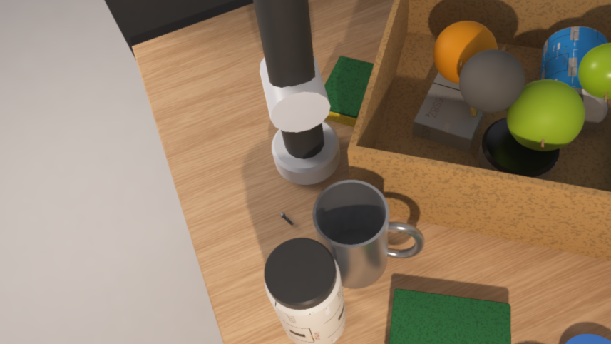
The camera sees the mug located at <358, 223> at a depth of 62 cm.
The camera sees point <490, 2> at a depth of 71 cm.
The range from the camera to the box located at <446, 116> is 67 cm.
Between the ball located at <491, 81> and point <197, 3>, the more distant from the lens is point <197, 3>.
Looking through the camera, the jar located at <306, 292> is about 46 cm away.
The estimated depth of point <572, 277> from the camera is 58 cm.
